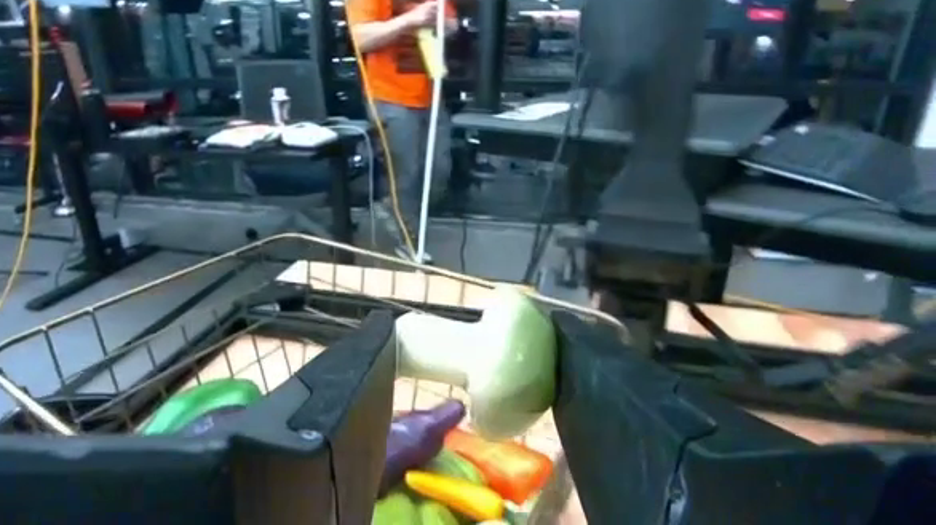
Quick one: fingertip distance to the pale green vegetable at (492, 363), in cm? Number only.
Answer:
1.3
